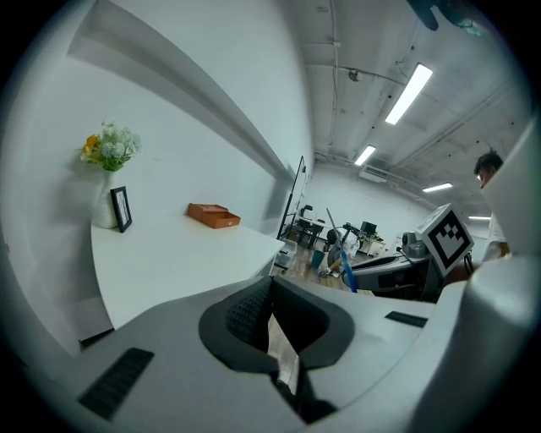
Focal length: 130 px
depth to the surface at 226,186 - 1.23 metres
the surface at 338,128 z-depth - 3.45 metres
farther target (the surface at 333,148, the surface at 225,259) - the surface at 333,148
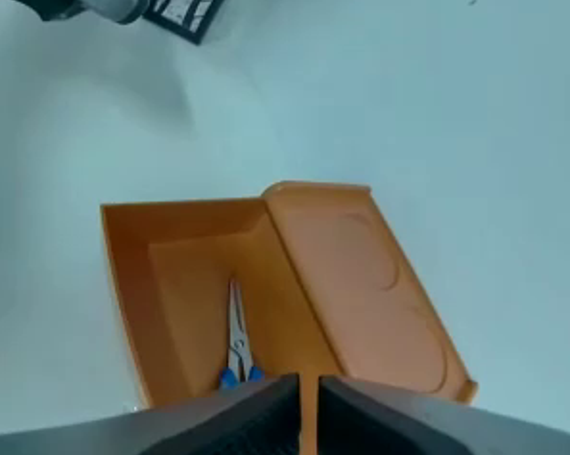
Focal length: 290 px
depth to the surface at 73,66 - 0.33 metres
the container at 361,285 z-depth - 0.29 metres
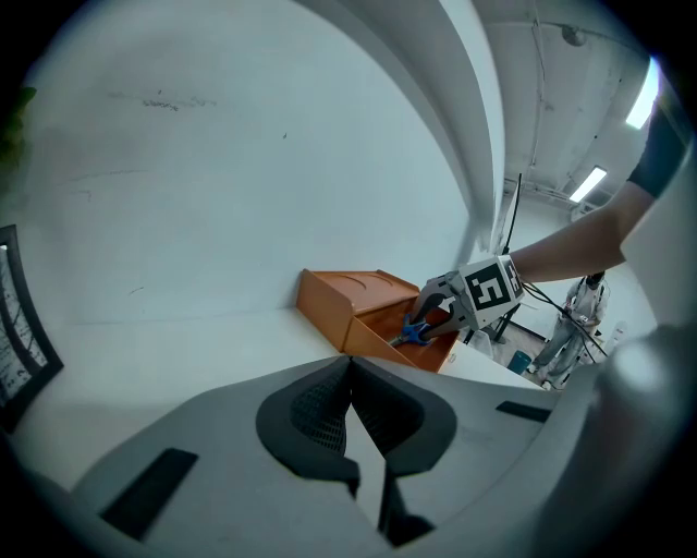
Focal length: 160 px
depth to the container at 350,312 - 0.27 metres
the surface at 354,273 z-depth - 0.46 metres
